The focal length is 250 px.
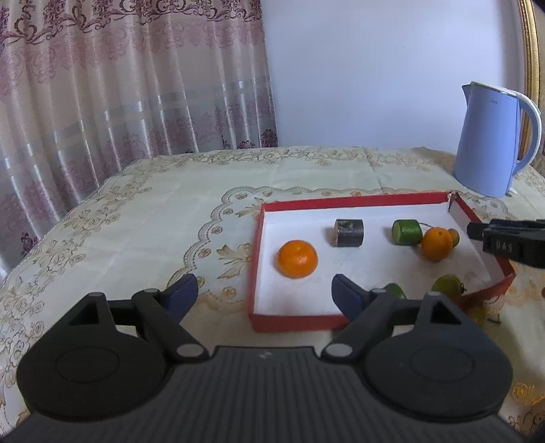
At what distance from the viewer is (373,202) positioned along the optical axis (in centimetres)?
34.6

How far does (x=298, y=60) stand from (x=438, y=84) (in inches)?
26.54

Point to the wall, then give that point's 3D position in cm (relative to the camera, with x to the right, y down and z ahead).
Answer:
(375, 68), at (49.2, -65.6, 91.9)

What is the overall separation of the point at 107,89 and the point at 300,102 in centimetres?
89.5

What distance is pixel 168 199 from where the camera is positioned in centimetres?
47.4

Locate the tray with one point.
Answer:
(259, 265)

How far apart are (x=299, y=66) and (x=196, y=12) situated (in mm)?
560

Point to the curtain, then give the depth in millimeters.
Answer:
(119, 85), 689 millimeters

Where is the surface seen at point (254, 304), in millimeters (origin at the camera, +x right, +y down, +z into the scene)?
(-10, 86, 235)

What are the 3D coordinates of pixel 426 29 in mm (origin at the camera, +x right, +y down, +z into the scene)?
(691, -794, 692)

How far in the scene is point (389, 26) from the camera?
0.771 metres

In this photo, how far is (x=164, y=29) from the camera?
709 mm

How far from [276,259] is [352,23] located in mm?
1116

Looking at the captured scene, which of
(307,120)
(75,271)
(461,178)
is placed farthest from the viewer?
(307,120)

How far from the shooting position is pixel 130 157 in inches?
32.37

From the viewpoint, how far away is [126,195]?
51.6 centimetres

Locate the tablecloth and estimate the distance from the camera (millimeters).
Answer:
(136, 221), 416 millimeters

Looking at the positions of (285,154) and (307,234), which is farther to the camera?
(285,154)

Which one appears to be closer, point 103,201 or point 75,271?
point 75,271

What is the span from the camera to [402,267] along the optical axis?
0.878ft

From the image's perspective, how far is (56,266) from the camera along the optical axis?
321 millimetres
